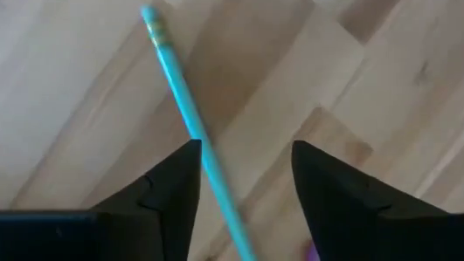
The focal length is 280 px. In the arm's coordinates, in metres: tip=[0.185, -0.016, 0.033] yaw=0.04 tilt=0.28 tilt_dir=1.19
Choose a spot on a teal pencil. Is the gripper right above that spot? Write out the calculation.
Teal pencil: pixel (184, 113)
Going straight down, the gripper lands at: (236, 136)
Error right in the image ≈ -0.026 m
Error up in the image ≈ 0.013 m
Image right, in the arm's axes = (cos(yaw), sin(yaw)) = (cos(0.04), sin(0.04)) = (0.999, 0.040)
Image up, in the arm's axes = (-sin(yaw), cos(yaw)) = (-0.040, 0.999)
Move = error right · image right + error up · image up = -0.026 · (0.999, 0.040) + 0.013 · (-0.040, 0.999) = (-0.026, 0.012) m
Goal = tip + move = (0.185, -0.016) + (-0.026, 0.012) = (0.159, -0.004) m
Distance to move = √((-0.026)² + 0.012²) = 0.029 m
Lined up (within 0.02 m)? 0.029 ≥ 0.02, so no
